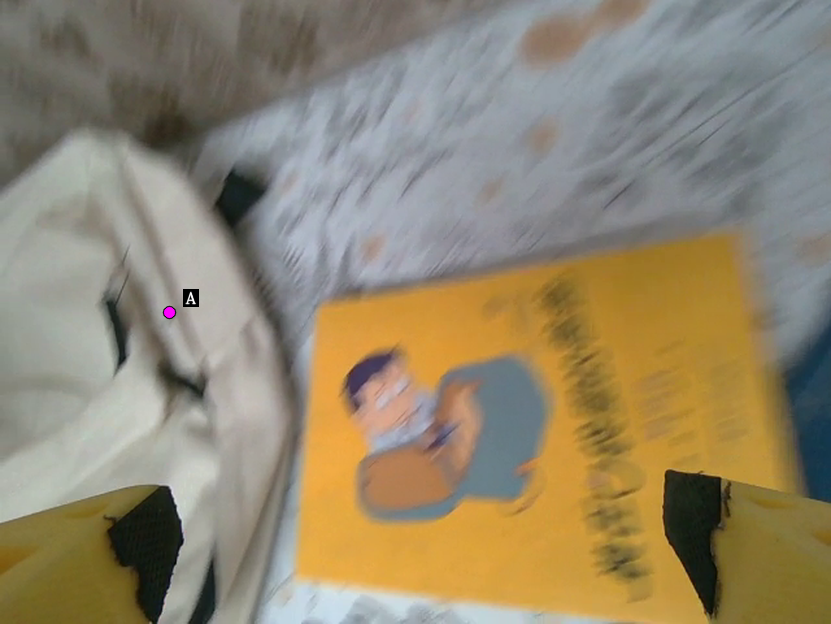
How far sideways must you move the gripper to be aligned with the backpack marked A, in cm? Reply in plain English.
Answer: Compared with the fingertips, the backpack marked A sits off to the side by 15.6 cm left.
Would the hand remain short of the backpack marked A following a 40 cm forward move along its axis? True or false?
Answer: false
